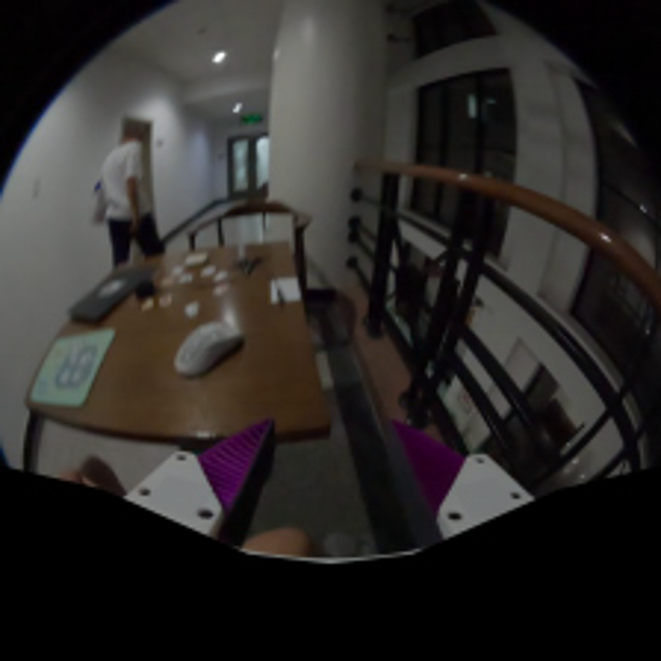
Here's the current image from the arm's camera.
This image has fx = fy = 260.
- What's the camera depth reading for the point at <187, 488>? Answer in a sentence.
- The point at <187, 488> is at a depth of 6.7 centimeters.
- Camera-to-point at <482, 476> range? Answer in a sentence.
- The camera is separated from the point at <482, 476> by 7.5 centimeters.
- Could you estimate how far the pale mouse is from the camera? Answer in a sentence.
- The scene depth at the pale mouse is 35.6 centimeters.
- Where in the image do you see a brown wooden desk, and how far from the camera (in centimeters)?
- <222, 379>, 34.3 centimeters
